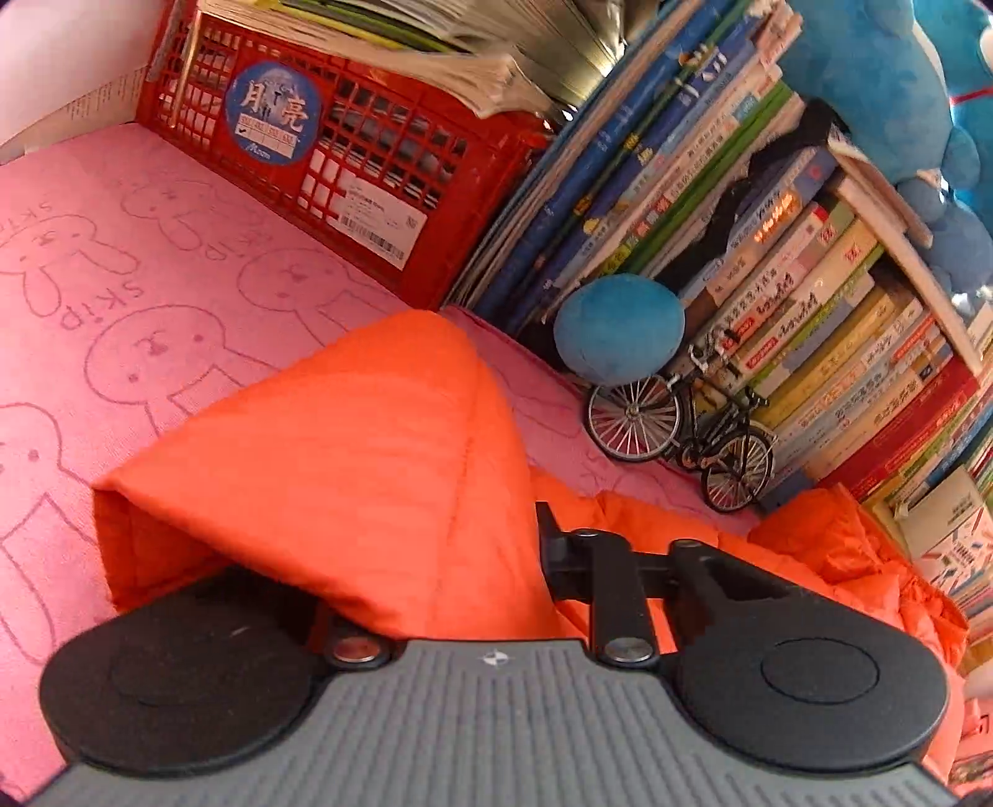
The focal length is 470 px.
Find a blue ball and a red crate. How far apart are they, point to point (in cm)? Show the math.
Blue ball: pixel (619, 329), depth ≈ 24.7 cm
Red crate: pixel (395, 130), depth ≈ 23.4 cm
Gap in the image plane ≈ 17.4 cm
Depth gap = 24.7 − 23.4 = 1.3 cm
Total distance = √(gap in the image plane² + depth gap²) = √(17.4² + 1.3²) = 17.4 cm
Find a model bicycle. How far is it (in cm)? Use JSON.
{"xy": [639, 421], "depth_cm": 28.5}
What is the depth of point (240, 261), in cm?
23.3
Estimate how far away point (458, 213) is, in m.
0.249
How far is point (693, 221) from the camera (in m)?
0.239
